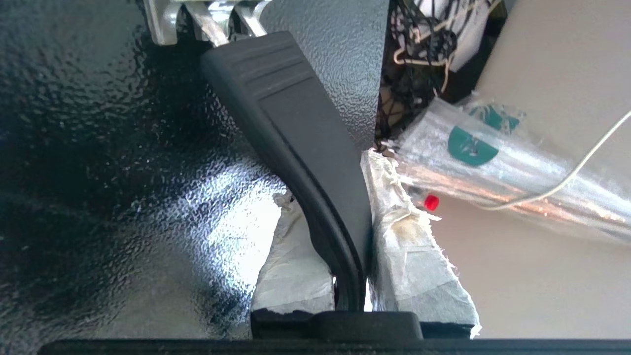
Could you check if pixel x=444, y=49 is closer to the camera than 400 mm? (yes/no)
no
How far is pixel x=444, y=49 to pixel x=462, y=256, in millimeters?
506 mm
What distance is pixel x=462, y=256 from the camera at, in millimeters?
683 mm
What's the straight distance from pixel x=412, y=89 over to pixel x=444, y=53, in millimeters?
134 mm
Tell me the distance from the camera to pixel x=412, y=89. Answer in millimeters.
782 mm
Say the depth of pixel x=444, y=53. Answer in millimeters.
802 mm
